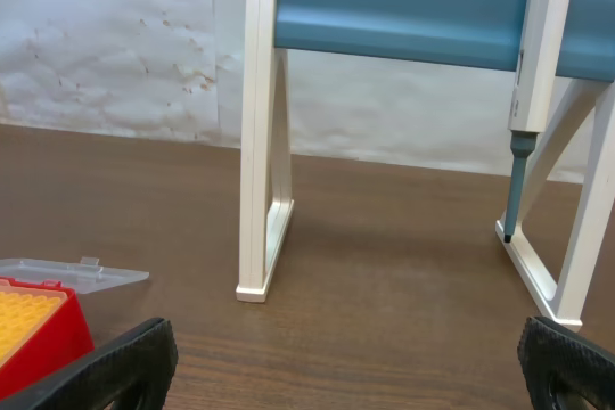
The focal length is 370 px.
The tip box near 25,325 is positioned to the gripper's left.
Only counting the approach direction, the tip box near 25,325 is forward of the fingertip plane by 4 inches.
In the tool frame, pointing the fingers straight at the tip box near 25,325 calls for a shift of 8 inches to the left and 4 inches down.
